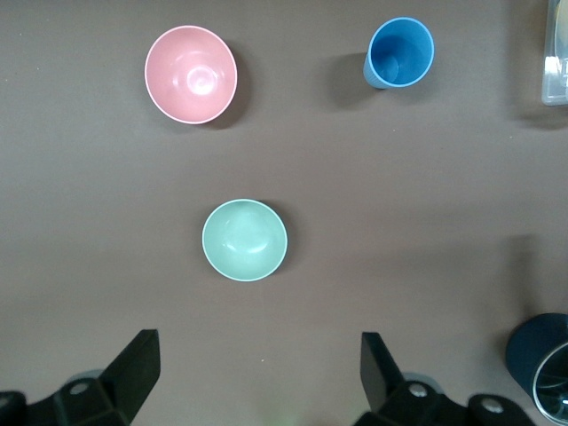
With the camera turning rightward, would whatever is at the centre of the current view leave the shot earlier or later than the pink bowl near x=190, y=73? Later.
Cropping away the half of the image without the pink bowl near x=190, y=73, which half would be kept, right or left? Left.
